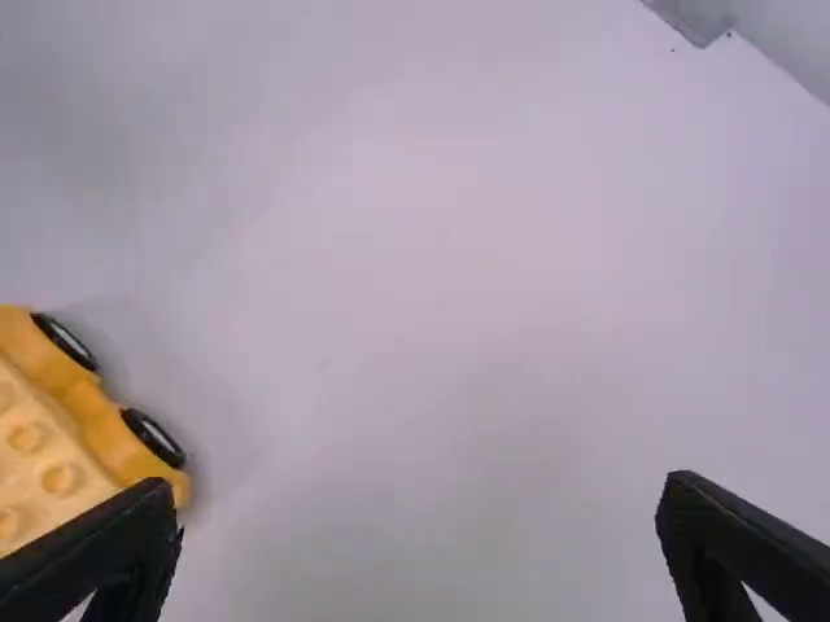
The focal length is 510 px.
how far sideways is the yellow car from the tool tip
A rough figure will do. Reply in plain English.
10 centimetres left or so.
If the hand keeps moving straight where it points, how far until the fingertips are level with the yellow car? A rough figure will do. Reply in plain English.
Still 4 centimetres.
